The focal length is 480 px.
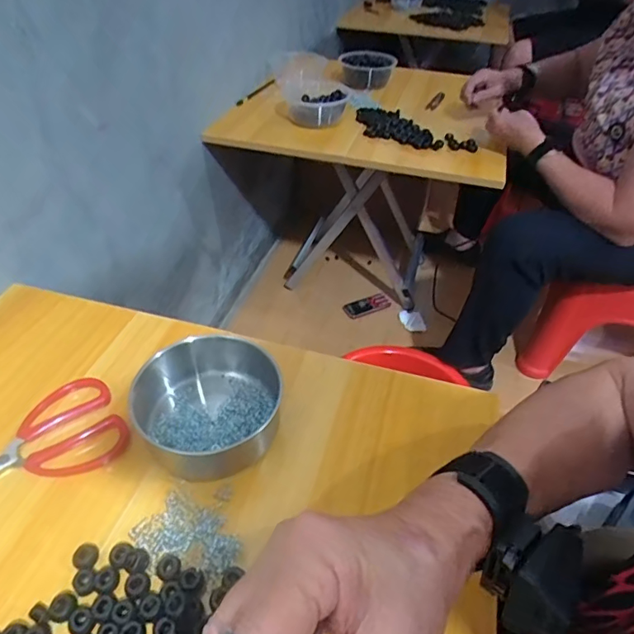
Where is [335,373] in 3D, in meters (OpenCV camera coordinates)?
(0.020, 0.059, 0.506)

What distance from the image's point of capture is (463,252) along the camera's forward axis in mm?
1518

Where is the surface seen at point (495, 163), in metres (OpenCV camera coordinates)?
(0.320, -0.274, 0.862)

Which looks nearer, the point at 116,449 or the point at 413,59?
the point at 116,449

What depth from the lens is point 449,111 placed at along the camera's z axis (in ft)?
3.495

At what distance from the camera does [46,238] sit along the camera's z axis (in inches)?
25.46

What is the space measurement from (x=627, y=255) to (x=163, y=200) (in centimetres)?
84.7

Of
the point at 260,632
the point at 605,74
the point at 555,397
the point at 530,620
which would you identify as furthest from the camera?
the point at 605,74

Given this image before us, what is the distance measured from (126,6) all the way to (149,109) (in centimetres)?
15.4

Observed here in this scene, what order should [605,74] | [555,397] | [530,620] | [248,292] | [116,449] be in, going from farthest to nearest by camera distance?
[248,292]
[605,74]
[116,449]
[555,397]
[530,620]

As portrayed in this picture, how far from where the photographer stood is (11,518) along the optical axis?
1.289 ft

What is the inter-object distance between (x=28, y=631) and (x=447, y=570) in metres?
0.295

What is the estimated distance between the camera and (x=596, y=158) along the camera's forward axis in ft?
2.803

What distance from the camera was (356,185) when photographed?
45.47 inches

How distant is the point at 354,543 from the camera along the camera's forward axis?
209mm

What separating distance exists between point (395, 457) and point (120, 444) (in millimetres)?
252

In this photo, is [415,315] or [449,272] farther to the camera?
[449,272]

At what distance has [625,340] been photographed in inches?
48.09

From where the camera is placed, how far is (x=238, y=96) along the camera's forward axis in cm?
108.5

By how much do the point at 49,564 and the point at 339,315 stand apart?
1000 millimetres

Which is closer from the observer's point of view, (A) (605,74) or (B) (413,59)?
(A) (605,74)

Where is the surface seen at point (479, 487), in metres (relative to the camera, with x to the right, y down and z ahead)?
(0.089, 0.094, 0.264)

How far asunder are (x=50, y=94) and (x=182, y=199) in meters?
0.376
